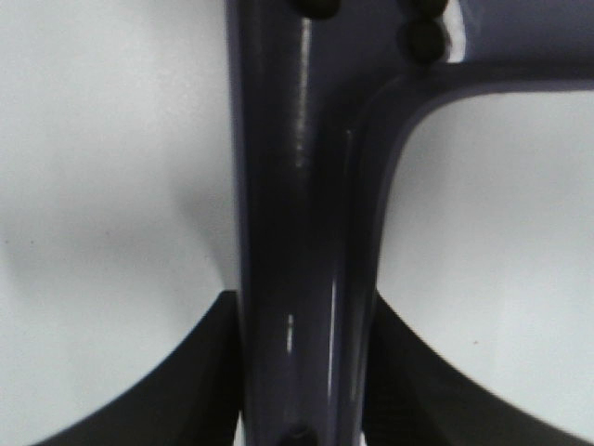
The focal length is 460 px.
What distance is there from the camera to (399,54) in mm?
97

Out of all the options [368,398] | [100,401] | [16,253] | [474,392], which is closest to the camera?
[474,392]

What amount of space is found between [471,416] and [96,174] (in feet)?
0.329

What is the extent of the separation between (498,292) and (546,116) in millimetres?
56

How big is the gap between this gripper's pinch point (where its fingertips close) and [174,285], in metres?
0.038

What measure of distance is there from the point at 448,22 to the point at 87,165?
0.092m

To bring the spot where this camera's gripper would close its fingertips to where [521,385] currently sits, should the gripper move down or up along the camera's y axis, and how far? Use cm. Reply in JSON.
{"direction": "down", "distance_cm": 3.3}

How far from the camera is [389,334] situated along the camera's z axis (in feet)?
0.303

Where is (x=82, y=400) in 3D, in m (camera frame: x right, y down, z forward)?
(-0.068, 0.062, 0.147)

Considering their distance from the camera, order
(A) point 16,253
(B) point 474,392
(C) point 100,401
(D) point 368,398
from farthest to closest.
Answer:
(C) point 100,401 → (A) point 16,253 → (D) point 368,398 → (B) point 474,392

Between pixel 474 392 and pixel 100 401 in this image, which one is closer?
pixel 474 392

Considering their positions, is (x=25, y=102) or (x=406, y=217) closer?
(x=25, y=102)

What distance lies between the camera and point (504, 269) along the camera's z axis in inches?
5.64

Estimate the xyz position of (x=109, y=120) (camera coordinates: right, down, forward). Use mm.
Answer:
(-46, -20, 114)

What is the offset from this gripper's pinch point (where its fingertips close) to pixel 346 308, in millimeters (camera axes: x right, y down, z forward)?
(13, -6, -8)

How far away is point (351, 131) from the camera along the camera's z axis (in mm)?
101

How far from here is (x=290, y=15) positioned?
91 mm

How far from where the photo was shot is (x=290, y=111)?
97 mm

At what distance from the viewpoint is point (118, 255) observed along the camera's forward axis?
12.8 centimetres

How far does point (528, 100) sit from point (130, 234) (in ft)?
0.370

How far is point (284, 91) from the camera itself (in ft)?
0.315

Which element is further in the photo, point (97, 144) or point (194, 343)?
point (97, 144)

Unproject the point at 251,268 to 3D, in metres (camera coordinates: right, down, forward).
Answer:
(-0.010, 0.015, 0.107)

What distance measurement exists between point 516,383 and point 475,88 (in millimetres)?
114

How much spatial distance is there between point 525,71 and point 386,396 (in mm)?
75

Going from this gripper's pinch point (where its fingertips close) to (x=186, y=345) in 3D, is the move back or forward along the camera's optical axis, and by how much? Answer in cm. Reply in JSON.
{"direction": "back", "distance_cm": 3.2}

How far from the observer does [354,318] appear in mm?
113
